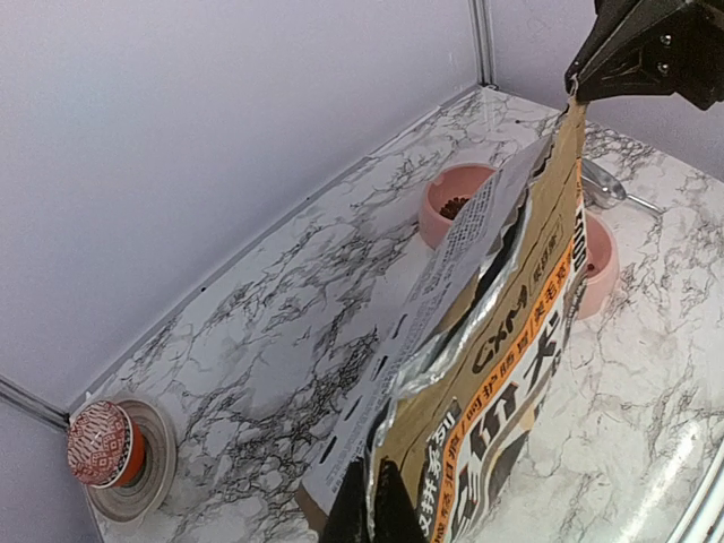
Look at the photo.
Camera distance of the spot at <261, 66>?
roughly 51.2 cm
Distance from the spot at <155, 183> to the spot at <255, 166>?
roughly 17.0 cm
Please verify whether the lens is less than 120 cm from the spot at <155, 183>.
yep
